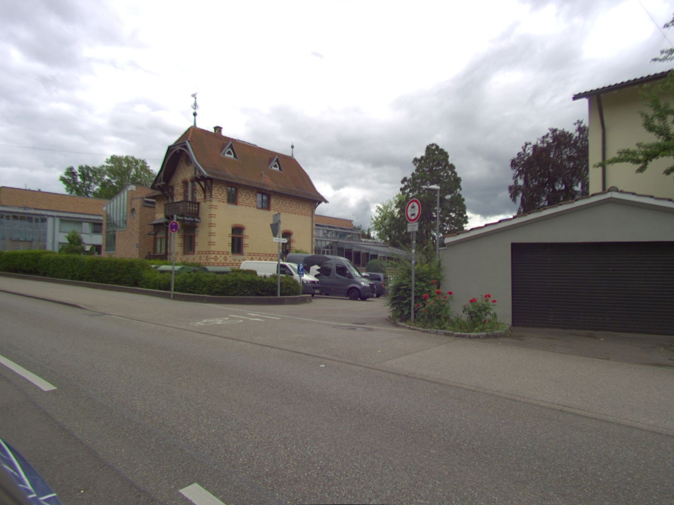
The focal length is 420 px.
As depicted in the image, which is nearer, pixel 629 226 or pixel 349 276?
pixel 629 226

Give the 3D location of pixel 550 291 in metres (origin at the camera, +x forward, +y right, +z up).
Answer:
(10.05, 5.18, -0.91)

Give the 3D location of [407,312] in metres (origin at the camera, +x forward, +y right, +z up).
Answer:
(11.51, 1.96, -1.61)

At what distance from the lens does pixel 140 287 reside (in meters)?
16.6

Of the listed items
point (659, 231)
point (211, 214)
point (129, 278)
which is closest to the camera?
point (659, 231)

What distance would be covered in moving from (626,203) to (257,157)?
97.1 ft

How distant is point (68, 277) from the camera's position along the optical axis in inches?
828

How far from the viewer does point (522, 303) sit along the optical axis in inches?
404

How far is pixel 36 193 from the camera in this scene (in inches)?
2217

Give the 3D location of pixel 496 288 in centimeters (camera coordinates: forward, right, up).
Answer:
(1025, 394, -86)

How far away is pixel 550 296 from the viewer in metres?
10.0

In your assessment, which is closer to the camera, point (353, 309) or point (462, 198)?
point (353, 309)

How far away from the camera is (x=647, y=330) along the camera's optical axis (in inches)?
354

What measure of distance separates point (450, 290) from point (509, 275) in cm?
182

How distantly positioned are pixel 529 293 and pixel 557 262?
100 cm

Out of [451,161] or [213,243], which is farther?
[451,161]

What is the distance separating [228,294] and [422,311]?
287 inches

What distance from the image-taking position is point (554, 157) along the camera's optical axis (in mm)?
46675

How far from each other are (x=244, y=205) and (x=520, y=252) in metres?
24.5

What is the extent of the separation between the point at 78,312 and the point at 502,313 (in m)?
10.1

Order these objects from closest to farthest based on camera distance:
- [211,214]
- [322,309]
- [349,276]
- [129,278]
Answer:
[322,309] < [129,278] < [349,276] < [211,214]

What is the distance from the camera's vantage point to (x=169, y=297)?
13.7m

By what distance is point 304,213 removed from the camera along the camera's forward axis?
36845 millimetres
